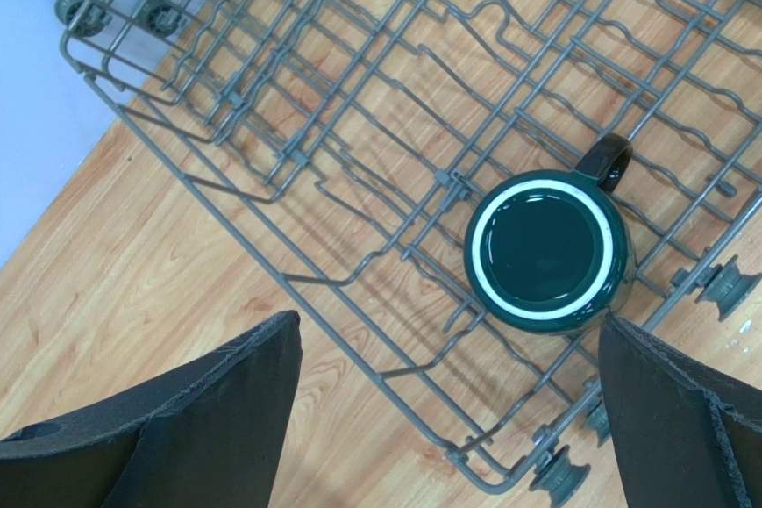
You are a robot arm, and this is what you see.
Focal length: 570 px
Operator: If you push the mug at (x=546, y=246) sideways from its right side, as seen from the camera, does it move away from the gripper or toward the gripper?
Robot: toward the gripper
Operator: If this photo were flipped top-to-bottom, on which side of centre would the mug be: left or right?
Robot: right
